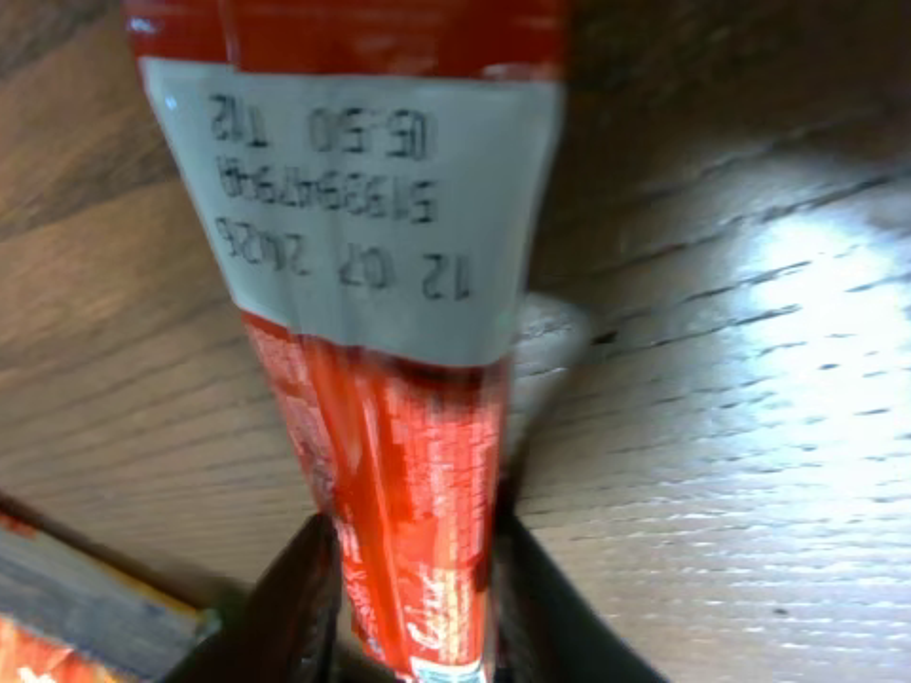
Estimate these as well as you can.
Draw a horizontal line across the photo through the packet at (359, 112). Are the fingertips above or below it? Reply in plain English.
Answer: In the photo, the fingertips are below the packet at (359, 112).
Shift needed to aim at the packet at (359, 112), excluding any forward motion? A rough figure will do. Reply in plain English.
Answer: Needs 3 millimeters left and 68 millimeters up to point at the packet at (359, 112).
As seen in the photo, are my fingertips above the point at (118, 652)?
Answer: Yes.
